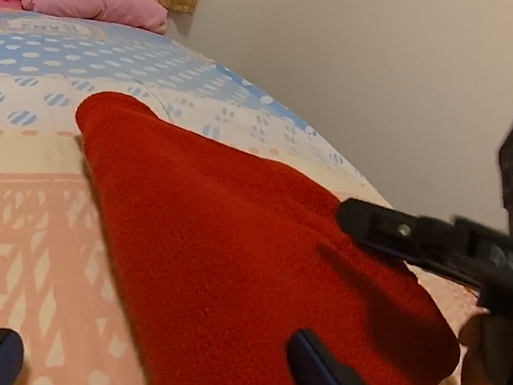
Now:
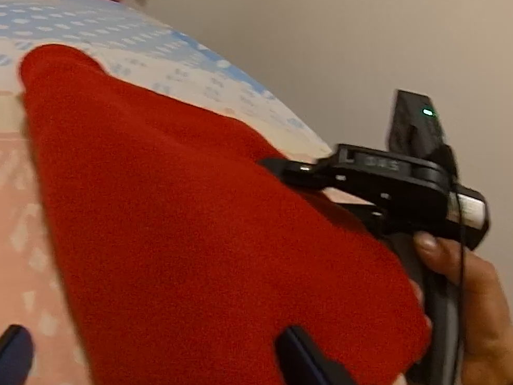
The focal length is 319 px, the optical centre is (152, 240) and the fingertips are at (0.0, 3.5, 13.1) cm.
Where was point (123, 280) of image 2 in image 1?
[177, 310]
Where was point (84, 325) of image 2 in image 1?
[146, 348]
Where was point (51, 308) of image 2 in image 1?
[120, 333]
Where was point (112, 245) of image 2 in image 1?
[168, 279]
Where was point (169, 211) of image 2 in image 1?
[214, 249]
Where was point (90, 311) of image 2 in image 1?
[150, 336]
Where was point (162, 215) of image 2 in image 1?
[208, 252]
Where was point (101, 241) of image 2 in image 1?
[159, 276]
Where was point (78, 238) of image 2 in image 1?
[140, 273]
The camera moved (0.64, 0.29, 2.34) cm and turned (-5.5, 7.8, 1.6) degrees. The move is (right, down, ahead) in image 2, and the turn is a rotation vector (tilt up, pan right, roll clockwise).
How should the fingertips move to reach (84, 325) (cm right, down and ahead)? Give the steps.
In image 1: (146, 348)
Lens distortion: too large to triangulate
Depth by eye ≈ 11.5 cm
Right of the camera ≈ -2.6 cm
Down from the camera ≈ 3.2 cm
From the fingertips = (right, down, depth) - fingertips = (-2.6, 3.2, 11.5) - (0.0, 3.5, 13.1) = (-2.6, -0.3, -1.6) cm
Would closing now pinch that exact spot? maybe
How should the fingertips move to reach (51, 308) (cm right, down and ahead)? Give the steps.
In image 1: (120, 333)
Lens distortion: too large to triangulate
Depth by eye ≈ 12.1 cm
Right of the camera ≈ -4.0 cm
Down from the camera ≈ 2.7 cm
From the fingertips = (right, down, depth) - fingertips = (-4.0, 2.7, 12.1) - (0.0, 3.5, 13.1) = (-4.0, -0.8, -1.0) cm
Would closing now pinch that exact spot? maybe
